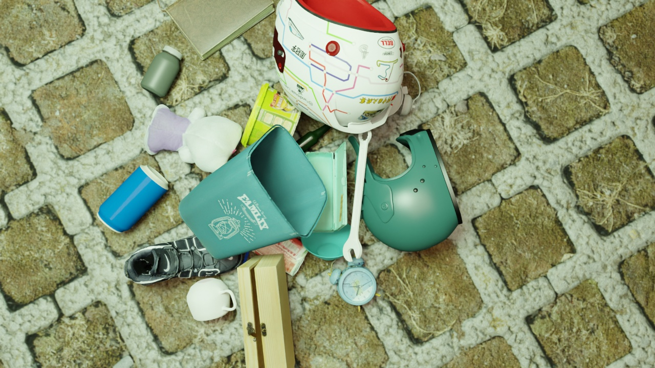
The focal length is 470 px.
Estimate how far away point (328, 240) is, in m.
1.007
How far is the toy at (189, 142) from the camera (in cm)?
103.9
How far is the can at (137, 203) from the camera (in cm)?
102.5
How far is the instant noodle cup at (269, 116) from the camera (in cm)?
101.8
